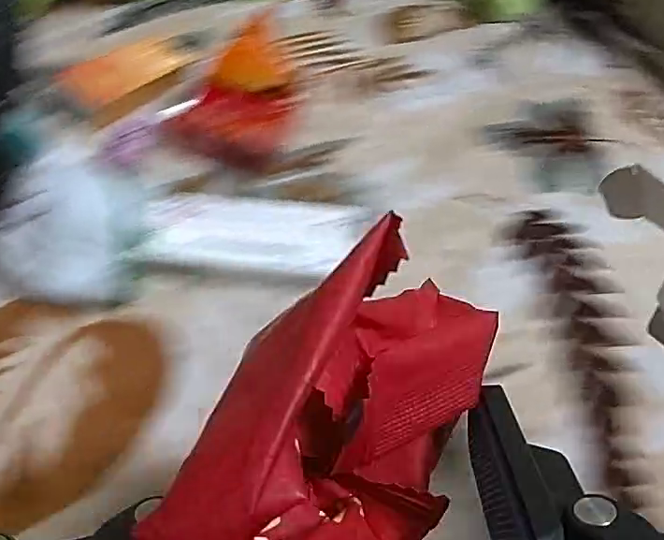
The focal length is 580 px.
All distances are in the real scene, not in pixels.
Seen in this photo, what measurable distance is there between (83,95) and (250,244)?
0.569 feet

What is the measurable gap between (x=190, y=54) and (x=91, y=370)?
279 mm

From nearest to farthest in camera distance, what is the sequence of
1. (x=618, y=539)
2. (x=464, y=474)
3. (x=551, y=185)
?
(x=618, y=539) < (x=464, y=474) < (x=551, y=185)

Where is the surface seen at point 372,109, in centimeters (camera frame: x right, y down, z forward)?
(3.0, -12.3, 42.7)

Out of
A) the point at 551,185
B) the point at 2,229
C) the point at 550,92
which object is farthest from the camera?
the point at 550,92

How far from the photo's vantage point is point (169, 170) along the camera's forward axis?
343 mm

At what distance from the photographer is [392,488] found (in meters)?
0.090

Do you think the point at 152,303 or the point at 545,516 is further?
the point at 152,303

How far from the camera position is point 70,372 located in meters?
0.225

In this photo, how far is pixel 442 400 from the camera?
0.101m

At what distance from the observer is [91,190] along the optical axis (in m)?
0.250

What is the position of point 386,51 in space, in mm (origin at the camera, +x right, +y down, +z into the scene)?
(50, -206, 515)

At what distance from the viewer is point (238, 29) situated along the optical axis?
513 millimetres

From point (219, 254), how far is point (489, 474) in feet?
0.672

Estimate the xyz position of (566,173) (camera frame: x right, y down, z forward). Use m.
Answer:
(0.173, -0.071, 0.397)

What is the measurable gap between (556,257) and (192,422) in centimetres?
22.5

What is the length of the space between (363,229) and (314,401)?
0.237 metres

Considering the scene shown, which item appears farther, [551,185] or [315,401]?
[551,185]

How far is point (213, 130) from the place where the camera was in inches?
13.53

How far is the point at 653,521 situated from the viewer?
20.6 centimetres

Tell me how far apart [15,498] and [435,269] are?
23.1 centimetres

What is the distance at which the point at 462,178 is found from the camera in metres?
0.373

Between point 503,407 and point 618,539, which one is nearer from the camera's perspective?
point 618,539
